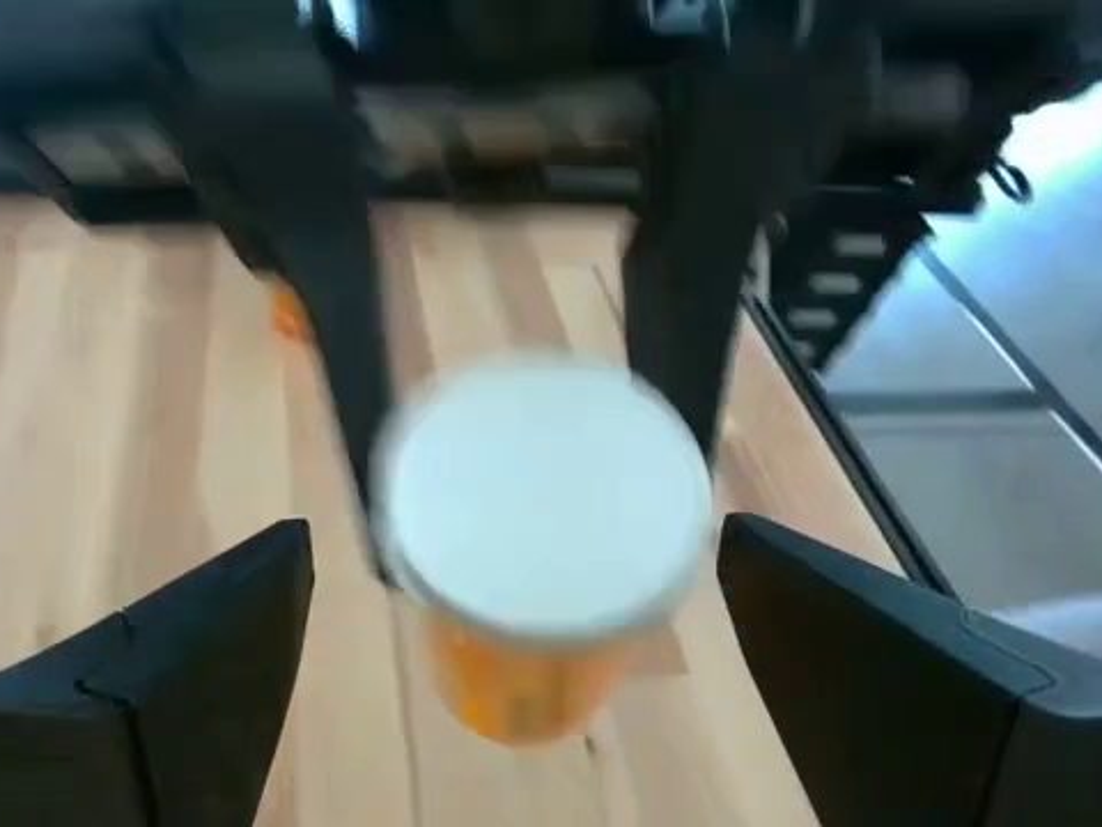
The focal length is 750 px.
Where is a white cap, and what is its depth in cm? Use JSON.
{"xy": [540, 467], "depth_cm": 9.3}
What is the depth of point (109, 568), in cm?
33.3
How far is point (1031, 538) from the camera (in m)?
1.524
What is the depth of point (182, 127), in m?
0.113
